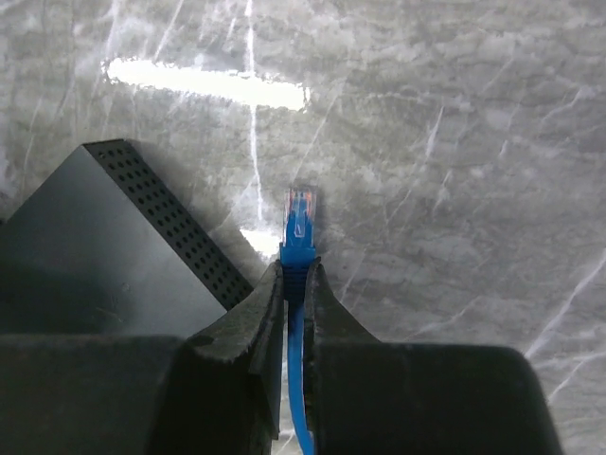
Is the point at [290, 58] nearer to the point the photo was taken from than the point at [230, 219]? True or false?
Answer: true
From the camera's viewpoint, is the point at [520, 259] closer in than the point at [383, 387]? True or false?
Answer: false
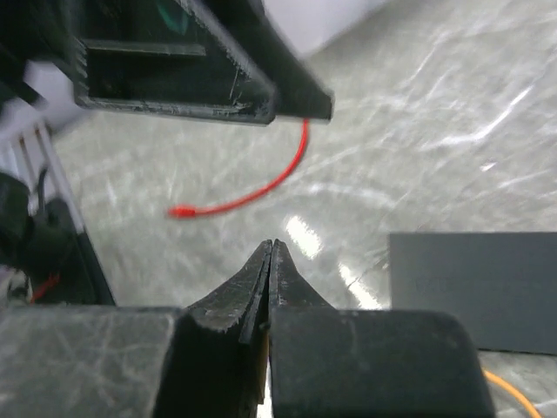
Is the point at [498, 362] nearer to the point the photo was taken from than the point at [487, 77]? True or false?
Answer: true
